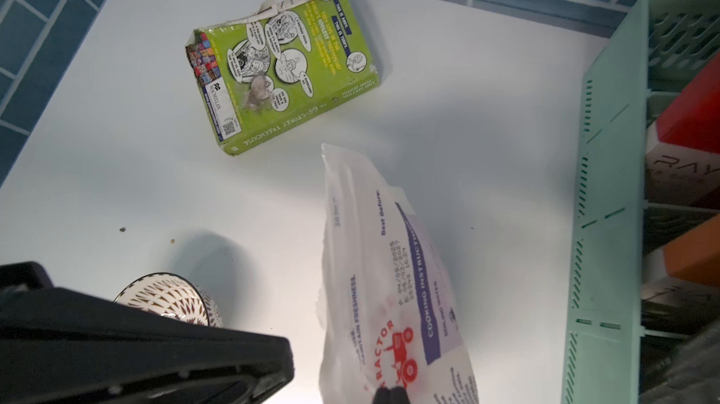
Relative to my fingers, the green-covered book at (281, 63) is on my left.
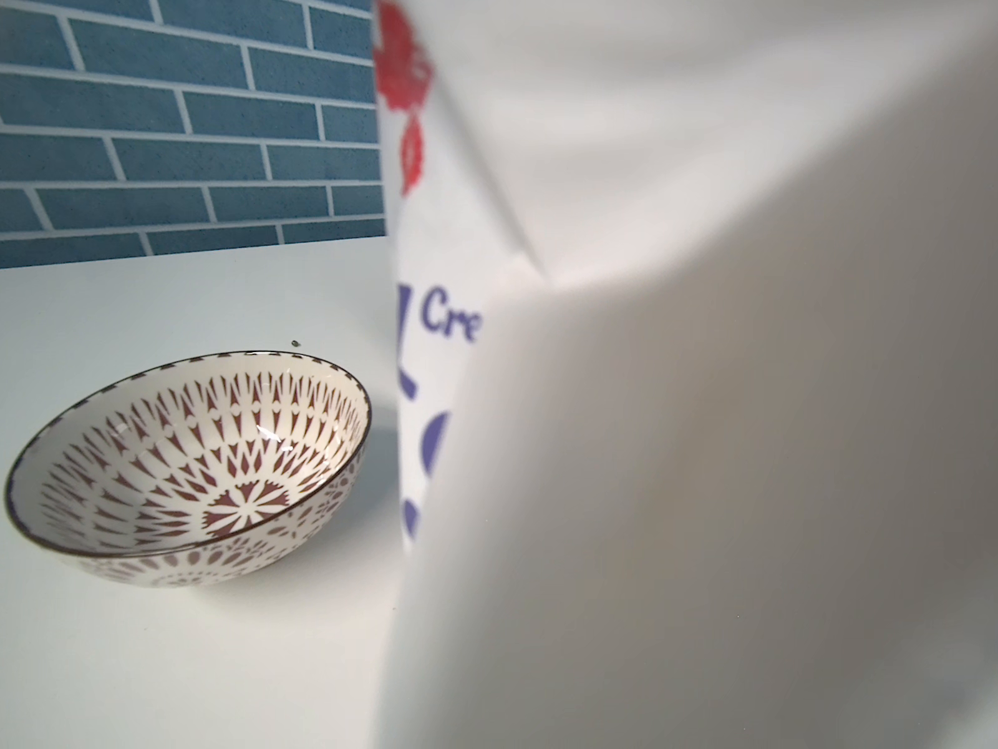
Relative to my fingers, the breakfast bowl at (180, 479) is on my left.
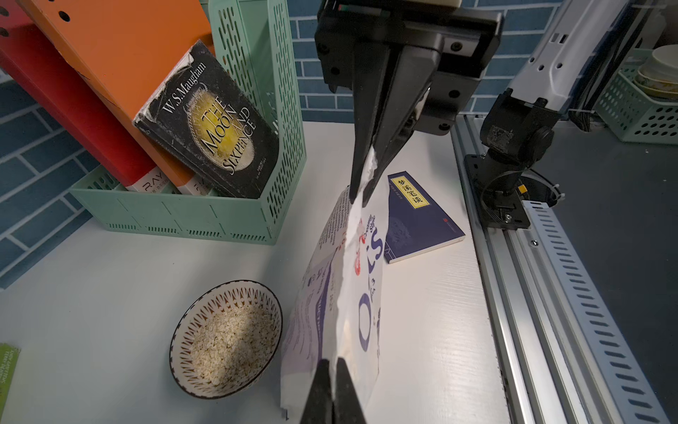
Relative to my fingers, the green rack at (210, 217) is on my left.
